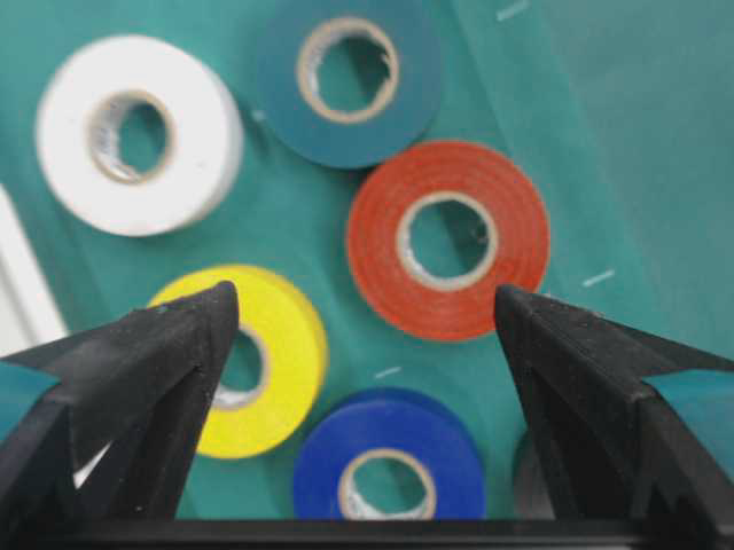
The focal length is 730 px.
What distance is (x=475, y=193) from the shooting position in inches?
10.59

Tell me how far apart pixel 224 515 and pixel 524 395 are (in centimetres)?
20.6

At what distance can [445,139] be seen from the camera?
287mm

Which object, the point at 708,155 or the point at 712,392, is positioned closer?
the point at 712,392

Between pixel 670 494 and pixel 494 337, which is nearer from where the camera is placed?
pixel 670 494

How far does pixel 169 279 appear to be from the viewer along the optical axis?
1.011 feet

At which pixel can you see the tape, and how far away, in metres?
(447, 237), 0.290 metres

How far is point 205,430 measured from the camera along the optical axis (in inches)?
11.51

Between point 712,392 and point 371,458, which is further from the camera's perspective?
point 371,458

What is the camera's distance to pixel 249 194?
301 mm

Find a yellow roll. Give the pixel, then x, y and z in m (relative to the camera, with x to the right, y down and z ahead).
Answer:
(270,361), at (-0.033, 0.036, 0.286)

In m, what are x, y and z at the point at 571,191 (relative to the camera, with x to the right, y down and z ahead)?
(0.084, -0.030, 0.283)

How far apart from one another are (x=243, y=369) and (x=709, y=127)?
207mm

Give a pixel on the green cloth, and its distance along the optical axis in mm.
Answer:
[642,139], 279 mm

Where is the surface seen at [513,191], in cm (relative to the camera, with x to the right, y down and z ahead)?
(5.8, -2.9, 26.7)

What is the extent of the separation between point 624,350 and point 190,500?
0.246 m

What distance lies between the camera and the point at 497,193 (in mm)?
268

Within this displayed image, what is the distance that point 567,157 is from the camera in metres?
0.282

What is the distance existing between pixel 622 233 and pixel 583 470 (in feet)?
0.573

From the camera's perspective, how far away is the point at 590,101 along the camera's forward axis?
0.280m
